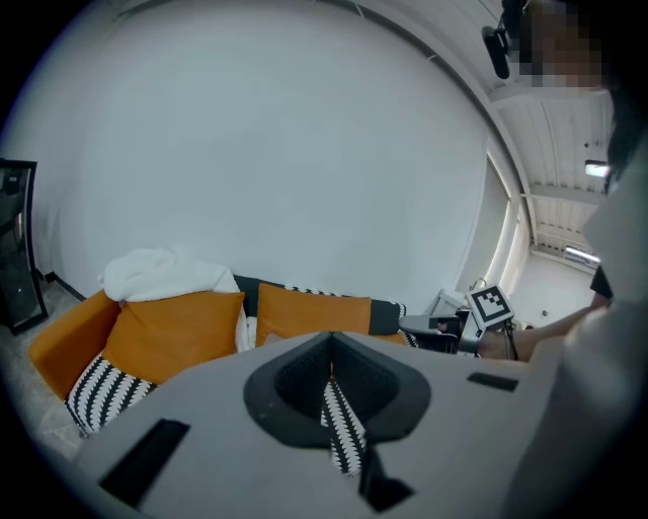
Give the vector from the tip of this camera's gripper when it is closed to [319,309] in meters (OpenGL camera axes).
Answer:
(-0.030, -0.159, -0.504)

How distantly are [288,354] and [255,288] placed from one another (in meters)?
0.636

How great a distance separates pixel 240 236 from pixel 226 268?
0.150 metres

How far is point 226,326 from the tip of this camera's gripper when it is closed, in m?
0.528

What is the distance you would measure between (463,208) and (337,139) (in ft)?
3.619

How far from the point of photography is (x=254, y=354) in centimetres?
7.4

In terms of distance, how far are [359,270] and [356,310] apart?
230 millimetres

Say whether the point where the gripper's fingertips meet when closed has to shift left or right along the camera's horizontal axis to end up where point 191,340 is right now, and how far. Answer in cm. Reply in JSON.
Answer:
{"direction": "left", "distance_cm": 43.0}

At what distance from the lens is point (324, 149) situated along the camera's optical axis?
0.609m

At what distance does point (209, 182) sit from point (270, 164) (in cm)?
27.6

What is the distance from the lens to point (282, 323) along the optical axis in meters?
0.547

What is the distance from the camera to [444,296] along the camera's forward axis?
1060mm

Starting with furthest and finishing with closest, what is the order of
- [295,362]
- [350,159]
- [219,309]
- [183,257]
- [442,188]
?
[442,188]
[350,159]
[183,257]
[219,309]
[295,362]

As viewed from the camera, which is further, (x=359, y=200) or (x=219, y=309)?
(x=359, y=200)

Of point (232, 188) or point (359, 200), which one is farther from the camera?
point (359, 200)

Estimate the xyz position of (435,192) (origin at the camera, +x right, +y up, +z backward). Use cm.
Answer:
(72.7, 43.6, -82.6)

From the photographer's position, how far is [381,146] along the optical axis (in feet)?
2.181

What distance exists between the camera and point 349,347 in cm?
8.8

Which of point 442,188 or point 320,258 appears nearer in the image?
point 320,258

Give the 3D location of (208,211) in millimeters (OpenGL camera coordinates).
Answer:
(-499, 202, -546)

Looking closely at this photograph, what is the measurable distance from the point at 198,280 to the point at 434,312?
161.3 cm

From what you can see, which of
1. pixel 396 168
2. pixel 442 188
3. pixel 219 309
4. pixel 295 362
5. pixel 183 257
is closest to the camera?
pixel 295 362

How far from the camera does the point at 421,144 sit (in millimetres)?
713

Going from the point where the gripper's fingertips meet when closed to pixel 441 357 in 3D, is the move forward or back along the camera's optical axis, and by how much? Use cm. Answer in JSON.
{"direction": "back", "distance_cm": 5.0}

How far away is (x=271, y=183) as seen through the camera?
59.5 cm

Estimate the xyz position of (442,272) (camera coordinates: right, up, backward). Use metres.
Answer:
(0.943, -0.109, -1.043)

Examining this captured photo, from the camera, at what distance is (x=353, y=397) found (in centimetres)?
7.8
